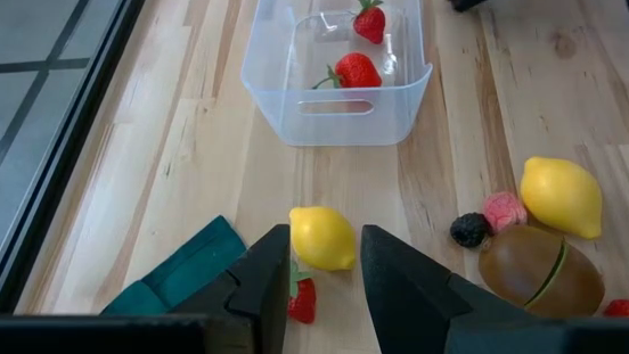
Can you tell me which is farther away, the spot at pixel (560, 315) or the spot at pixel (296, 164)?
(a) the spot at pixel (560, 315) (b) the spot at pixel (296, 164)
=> b
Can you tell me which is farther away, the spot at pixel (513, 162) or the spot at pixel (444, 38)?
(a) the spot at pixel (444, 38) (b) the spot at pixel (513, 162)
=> a
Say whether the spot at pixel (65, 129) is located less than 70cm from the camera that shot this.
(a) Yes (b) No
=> a
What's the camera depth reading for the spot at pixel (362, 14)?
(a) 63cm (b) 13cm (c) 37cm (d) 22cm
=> c
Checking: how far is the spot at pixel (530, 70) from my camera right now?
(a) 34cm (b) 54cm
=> a
